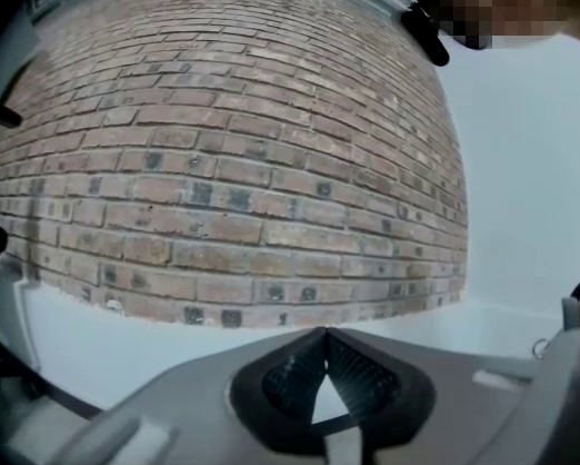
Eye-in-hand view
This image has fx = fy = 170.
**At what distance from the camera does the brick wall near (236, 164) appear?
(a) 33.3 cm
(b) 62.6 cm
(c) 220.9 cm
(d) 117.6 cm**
a

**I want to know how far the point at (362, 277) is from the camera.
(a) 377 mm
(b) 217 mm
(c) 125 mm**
a

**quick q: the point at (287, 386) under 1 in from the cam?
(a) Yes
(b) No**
b

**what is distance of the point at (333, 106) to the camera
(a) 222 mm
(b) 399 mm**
b

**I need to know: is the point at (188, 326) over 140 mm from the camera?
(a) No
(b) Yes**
b

